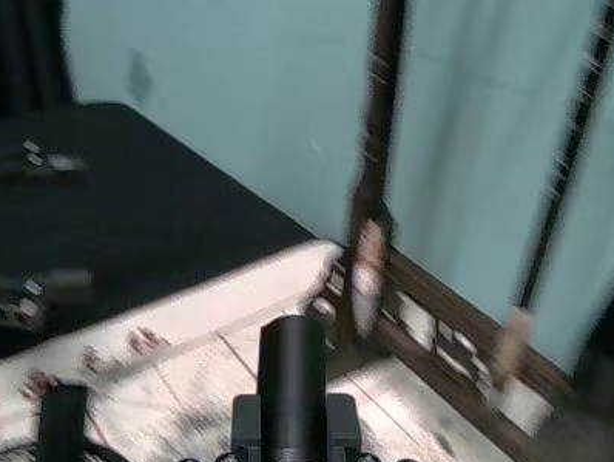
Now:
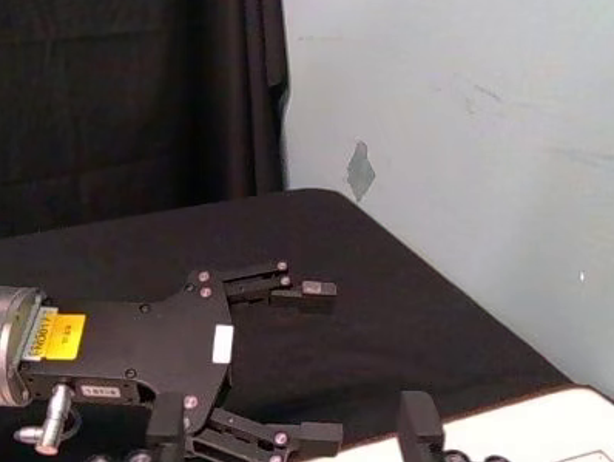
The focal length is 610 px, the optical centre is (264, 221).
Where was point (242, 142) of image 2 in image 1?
[22, 59]
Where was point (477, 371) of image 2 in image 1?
[240, 239]
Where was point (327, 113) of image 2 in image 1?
[104, 23]
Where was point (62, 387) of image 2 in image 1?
out of view
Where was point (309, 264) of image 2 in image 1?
[92, 168]
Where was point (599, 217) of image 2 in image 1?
[322, 94]
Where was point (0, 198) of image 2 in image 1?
out of view
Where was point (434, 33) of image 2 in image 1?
out of view
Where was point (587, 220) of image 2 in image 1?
[314, 98]
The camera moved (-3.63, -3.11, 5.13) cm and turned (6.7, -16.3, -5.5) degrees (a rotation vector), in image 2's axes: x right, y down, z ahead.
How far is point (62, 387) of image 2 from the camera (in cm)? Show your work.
Match in image 1: out of view, so can't triangulate
Depth: about 27.5 cm
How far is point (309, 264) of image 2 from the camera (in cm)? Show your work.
Match in image 1: (92, 168)
Lens distortion: small
Corrected for the turn = (92, 168) rotated by (-6.7, 16.3, 5.5) degrees = (272, 233)
Parallax in x = 272 - 309 = -37 px
Pixels from centre = 272 - 264 = 8 px
Depth = (focal length * move right - pixels from centre * move ahead) / parallax = (610 * (-3.63) - 8 * 5.13) / (-37) = (-2214.3 - 41.04) / (-37) = -2255.34 / (-37) = 61.0 cm
